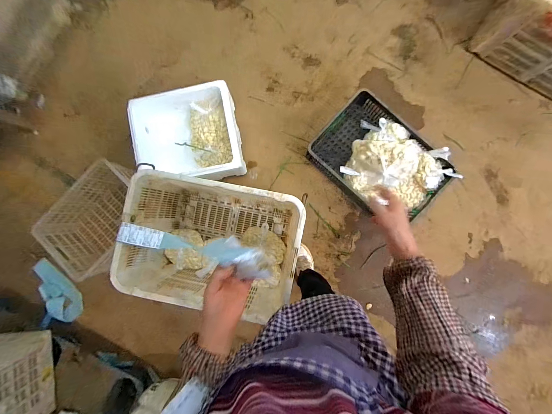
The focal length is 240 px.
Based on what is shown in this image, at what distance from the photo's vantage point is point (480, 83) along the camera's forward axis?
4.174 feet

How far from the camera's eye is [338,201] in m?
1.290

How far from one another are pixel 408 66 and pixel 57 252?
7.188 feet

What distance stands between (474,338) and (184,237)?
1.584m

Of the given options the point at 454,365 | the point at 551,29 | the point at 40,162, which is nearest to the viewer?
the point at 454,365

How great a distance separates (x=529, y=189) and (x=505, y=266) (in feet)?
1.403

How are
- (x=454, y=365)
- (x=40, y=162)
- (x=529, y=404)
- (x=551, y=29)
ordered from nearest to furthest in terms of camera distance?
1. (x=454, y=365)
2. (x=551, y=29)
3. (x=529, y=404)
4. (x=40, y=162)

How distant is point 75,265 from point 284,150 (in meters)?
1.338

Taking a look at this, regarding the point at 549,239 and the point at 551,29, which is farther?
the point at 549,239

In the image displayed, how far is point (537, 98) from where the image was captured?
48.98 inches

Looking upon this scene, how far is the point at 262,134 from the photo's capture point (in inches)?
53.86

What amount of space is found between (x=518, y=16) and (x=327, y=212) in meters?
1.158

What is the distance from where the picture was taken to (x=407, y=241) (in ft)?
1.297

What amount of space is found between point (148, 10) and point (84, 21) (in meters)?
0.437

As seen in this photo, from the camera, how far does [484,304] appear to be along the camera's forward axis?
1.218 metres

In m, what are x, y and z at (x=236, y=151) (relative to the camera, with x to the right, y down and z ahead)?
(-0.190, -0.263, 1.139)

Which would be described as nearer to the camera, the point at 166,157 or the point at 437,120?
the point at 437,120

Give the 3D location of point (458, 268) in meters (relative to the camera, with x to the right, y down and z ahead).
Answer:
(0.948, 0.317, 1.238)

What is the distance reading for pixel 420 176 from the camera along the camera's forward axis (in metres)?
1.144

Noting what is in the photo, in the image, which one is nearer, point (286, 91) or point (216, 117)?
point (216, 117)

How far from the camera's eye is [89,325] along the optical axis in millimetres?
1282

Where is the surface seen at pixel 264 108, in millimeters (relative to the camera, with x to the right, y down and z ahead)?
(-66, -562, 1361)

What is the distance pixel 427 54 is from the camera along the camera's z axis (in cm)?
128.4
